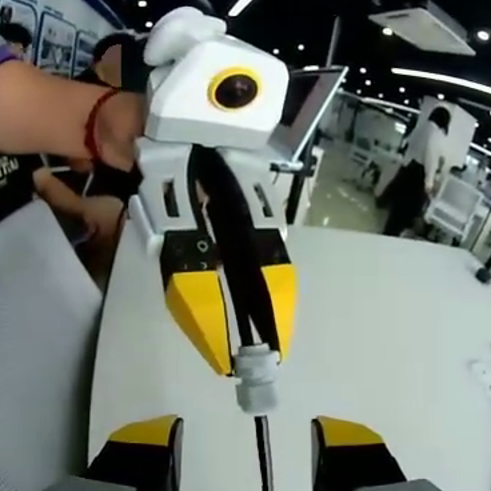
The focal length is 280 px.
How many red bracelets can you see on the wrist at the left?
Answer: There is one red bracelet.
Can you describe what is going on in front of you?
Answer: Someone's arm reaches in from the left towards a white device with yellow and black jaws, which is holding a small grey piece above a pale table. Behind it is a bright indoor room with chairs, a screen and a few people, one of them standing on the right.
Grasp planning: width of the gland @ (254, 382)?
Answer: Looks like 1.8 centimeters.
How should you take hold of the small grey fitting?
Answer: Gently, by its sides, keeping it upright.
